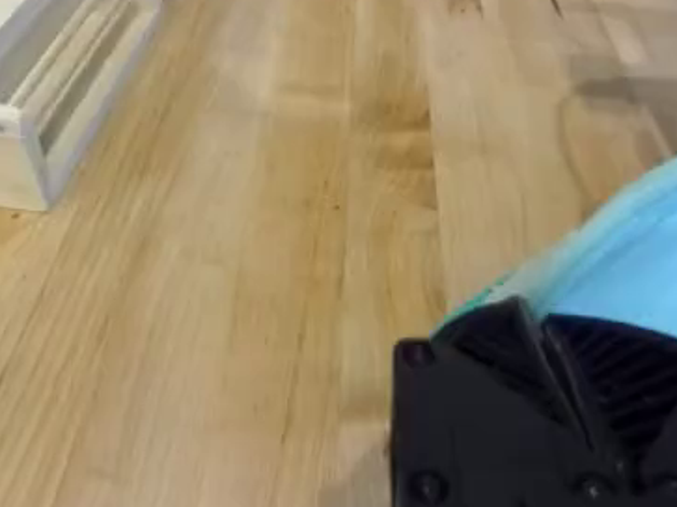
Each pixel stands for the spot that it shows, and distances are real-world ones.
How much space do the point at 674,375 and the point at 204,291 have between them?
0.21 meters

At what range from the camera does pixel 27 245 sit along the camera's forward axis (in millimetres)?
302

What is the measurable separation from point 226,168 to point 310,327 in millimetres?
106

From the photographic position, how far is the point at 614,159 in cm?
38.0

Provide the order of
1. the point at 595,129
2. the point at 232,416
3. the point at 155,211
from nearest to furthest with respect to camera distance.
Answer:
the point at 232,416 → the point at 155,211 → the point at 595,129

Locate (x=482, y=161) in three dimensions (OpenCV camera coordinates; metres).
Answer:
(0.079, -0.051, 0.368)

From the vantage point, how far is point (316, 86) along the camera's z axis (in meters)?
0.40

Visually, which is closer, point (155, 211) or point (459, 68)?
point (155, 211)

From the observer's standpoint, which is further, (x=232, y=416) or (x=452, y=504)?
(x=232, y=416)

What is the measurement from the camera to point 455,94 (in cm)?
41.0

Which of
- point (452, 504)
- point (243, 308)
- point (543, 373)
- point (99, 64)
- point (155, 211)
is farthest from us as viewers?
point (99, 64)

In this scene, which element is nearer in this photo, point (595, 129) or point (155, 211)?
point (155, 211)

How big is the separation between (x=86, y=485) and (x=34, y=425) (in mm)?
31

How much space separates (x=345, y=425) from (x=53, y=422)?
0.10 meters

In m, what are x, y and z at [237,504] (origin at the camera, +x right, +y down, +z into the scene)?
(-0.034, 0.085, 0.233)

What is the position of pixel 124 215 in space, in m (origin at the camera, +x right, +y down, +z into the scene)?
(-0.098, -0.018, 0.318)

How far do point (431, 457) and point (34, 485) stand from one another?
0.568ft

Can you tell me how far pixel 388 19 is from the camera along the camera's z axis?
461 mm

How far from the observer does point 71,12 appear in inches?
14.43

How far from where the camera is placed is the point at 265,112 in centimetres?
38.0

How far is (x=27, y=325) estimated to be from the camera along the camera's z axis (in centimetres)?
27.4

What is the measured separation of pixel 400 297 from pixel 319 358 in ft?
0.16

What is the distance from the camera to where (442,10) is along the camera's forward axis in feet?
1.57
